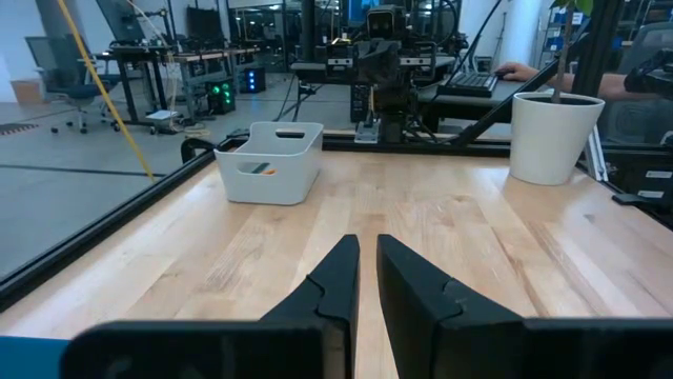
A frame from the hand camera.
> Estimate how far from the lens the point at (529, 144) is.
0.58 meters.
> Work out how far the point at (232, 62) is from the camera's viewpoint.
5.10 meters.
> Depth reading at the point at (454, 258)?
0.40 meters.
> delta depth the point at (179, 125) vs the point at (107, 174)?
1.27 meters.
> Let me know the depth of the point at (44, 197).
2.54 meters.
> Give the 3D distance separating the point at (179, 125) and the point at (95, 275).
4.34 meters.
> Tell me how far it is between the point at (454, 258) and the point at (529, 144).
0.30 meters.
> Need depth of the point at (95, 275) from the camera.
0.37 meters.
